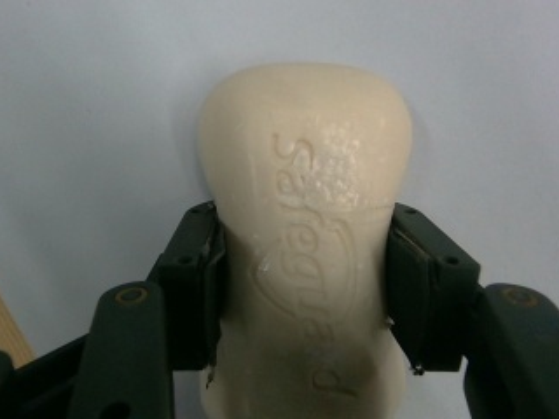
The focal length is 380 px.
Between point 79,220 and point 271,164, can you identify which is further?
point 79,220

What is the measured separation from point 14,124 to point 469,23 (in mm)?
134

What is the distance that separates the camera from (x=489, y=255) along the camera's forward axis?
0.388ft

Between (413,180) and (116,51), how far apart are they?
94 mm

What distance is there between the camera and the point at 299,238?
76 millimetres

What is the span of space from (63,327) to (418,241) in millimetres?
102

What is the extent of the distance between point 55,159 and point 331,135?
0.265 ft

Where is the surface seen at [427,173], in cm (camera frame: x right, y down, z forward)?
(4.4, -1.1, 11.5)

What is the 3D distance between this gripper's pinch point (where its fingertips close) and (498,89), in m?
0.07

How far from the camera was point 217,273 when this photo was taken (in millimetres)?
79

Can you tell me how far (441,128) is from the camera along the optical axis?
0.11 m

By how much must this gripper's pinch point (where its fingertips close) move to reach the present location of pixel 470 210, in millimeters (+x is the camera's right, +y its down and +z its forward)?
(53, -6, 4)

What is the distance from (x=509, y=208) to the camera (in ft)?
0.39

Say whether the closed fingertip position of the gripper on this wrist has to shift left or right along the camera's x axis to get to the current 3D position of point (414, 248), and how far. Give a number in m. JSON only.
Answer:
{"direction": "right", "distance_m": 0.022}

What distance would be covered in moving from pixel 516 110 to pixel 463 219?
3.6 centimetres

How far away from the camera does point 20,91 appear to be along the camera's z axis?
0.342 feet

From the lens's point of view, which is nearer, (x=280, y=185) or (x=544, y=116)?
(x=280, y=185)

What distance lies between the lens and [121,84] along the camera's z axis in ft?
0.35

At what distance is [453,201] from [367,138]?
0.174 ft

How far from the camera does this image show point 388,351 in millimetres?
84

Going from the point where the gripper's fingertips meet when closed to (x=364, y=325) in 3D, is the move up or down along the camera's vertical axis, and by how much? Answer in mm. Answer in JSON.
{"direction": "down", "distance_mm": 18}

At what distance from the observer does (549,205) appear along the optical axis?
0.12m

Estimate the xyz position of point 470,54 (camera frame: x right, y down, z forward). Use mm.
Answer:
(56, -46, 113)

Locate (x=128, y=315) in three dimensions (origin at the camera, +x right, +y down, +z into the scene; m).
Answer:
(-0.024, 0.017, 0.061)
